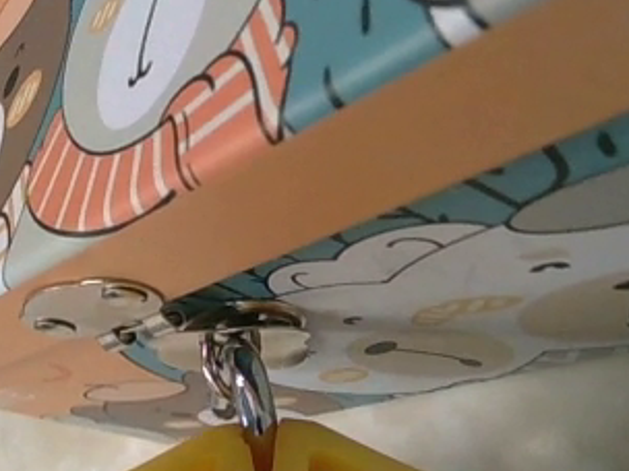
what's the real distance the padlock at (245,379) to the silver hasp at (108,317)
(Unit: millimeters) That's roughly 17 millimeters.
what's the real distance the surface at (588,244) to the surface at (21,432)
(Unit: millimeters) That's roughly 203 millimeters.
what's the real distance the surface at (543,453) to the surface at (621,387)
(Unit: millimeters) That's roughly 14 millimeters.
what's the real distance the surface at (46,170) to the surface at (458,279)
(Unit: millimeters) That's roughly 46 millimeters.
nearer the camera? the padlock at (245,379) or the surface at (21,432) The padlock at (245,379) is closer to the camera.
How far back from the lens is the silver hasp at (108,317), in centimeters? It's about 9.2 centimeters away.
